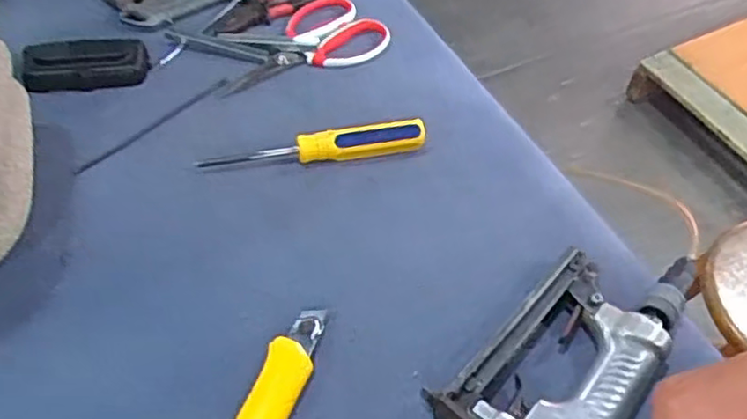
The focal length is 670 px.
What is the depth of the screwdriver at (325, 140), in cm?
57.7
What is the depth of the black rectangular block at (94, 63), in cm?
62.2
